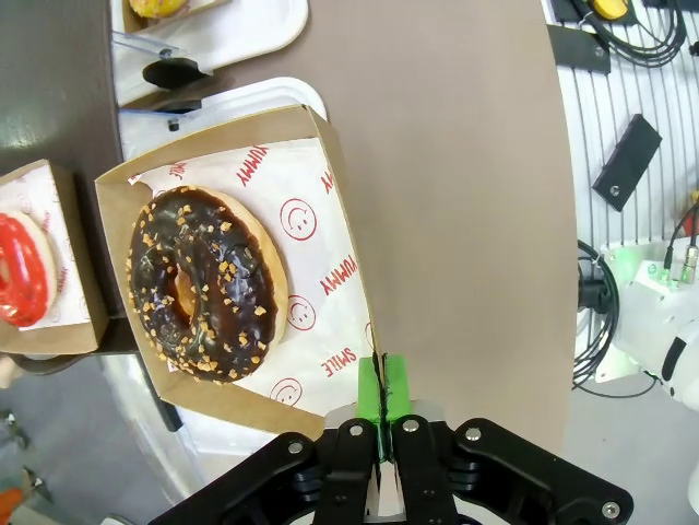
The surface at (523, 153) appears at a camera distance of 0.383 meters.
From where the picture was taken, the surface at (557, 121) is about 0.368 meters away.
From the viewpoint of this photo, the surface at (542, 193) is 0.391 meters away.
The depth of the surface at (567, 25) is 0.447 meters.
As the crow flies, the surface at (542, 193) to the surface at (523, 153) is 0.048 meters.
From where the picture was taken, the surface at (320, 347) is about 0.213 meters away.
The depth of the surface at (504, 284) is 0.423 meters.
